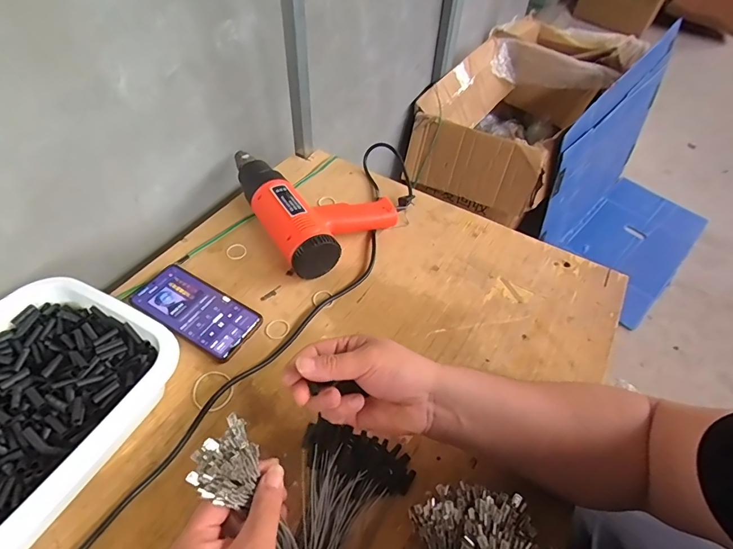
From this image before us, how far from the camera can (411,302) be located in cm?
55.6

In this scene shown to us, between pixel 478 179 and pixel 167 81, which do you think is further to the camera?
pixel 478 179

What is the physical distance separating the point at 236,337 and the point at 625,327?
135.8 cm

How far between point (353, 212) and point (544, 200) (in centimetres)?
93.7

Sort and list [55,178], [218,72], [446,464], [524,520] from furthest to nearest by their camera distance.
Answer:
[218,72] > [55,178] > [446,464] > [524,520]

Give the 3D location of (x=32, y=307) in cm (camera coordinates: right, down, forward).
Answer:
(-36.7, 3.7, 44.7)

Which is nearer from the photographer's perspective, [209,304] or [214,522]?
[214,522]

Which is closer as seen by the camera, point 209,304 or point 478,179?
point 209,304

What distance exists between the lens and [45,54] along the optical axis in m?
0.431

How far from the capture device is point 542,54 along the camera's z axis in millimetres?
1624

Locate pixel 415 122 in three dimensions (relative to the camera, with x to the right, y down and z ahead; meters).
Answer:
(0.161, -0.503, 1.343)

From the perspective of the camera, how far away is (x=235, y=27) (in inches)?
24.75

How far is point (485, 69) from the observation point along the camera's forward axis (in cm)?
166.0

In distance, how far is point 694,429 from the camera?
35.1cm

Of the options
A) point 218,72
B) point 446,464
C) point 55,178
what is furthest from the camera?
point 218,72

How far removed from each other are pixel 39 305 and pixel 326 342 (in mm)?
334

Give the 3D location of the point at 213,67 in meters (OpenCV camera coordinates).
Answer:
(-0.233, -0.316, 0.619)

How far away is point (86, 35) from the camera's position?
46.0 centimetres

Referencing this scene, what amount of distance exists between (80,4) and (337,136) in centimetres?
61.0

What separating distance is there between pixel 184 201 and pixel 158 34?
0.241m

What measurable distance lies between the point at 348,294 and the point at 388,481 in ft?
0.777

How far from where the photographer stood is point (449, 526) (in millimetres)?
349

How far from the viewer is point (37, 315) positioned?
441 mm
